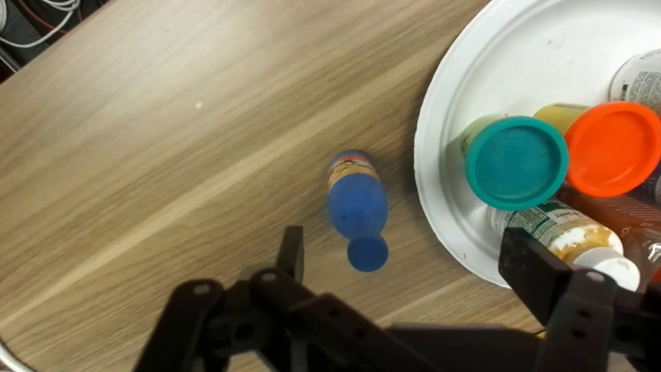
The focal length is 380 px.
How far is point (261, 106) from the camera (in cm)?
24.3
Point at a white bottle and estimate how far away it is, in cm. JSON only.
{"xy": [584, 243], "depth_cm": 19.0}
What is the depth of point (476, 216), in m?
0.264
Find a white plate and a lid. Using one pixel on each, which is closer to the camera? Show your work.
White plate: pixel (538, 55), depth ≈ 23.3 cm
Lid: pixel (613, 135), depth ≈ 19.8 cm
Compare the depths: 19.8 < 23.3
Closer: lid
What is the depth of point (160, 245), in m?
0.277
